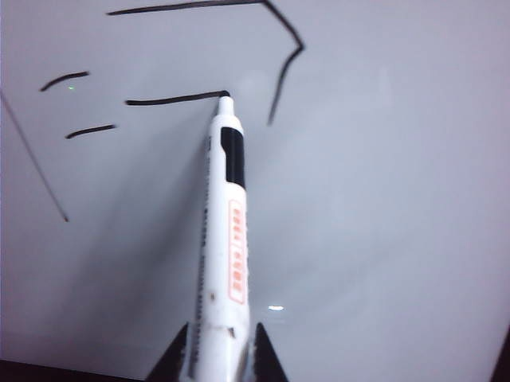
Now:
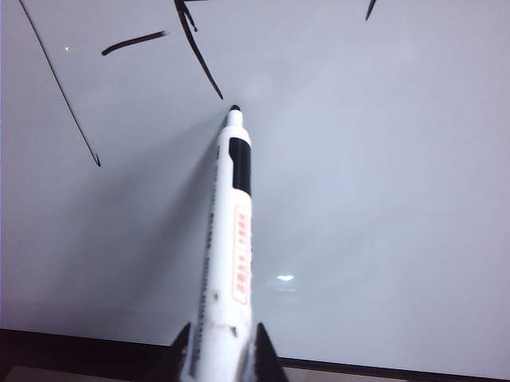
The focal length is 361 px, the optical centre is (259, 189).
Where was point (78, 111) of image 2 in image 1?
[47, 179]
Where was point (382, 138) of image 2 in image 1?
[296, 211]
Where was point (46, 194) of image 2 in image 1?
[22, 243]
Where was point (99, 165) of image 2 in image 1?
[66, 221]
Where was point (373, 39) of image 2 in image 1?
[276, 139]
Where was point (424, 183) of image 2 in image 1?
[337, 247]
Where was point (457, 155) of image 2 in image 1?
[359, 226]
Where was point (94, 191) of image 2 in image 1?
[62, 242]
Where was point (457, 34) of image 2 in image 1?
[339, 138]
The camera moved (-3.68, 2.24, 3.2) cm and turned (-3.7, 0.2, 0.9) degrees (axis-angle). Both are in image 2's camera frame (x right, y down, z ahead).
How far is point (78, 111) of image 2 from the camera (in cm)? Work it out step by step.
Match in image 1: (47, 179)
Lens distortion: small
Corrected for the turn = (47, 179) rotated by (3.7, -0.2, -0.9) degrees = (44, 159)
Shift in y = 159 - 111 = 48 px
Pixels from centre = 159 - 189 = -30 px
Depth = (focal length * move down - pixels from centre * move ahead) / shift = (361 * 2.24 - (-30) * 3.2) / 48 = (808.64 - (-96)) / 48 = 904.64 / 48 = 18.8 cm
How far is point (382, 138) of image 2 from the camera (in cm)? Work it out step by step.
Match in image 1: (296, 211)
Lens distortion: small
Corrected for the turn = (296, 211) rotated by (3.7, -0.2, -0.9) degrees = (295, 187)
Shift in x = 295 - 382 = -87 px
Pixels from centre = 295 - 259 = 36 px
Depth = (focal length * move right - pixels from centre * move ahead) / shift = (361 * (-3.68) - 36 * 3.2) / (-87) = (-1328.48 - 115.2) / (-87) = -1443.68 / (-87) = 16.6 cm
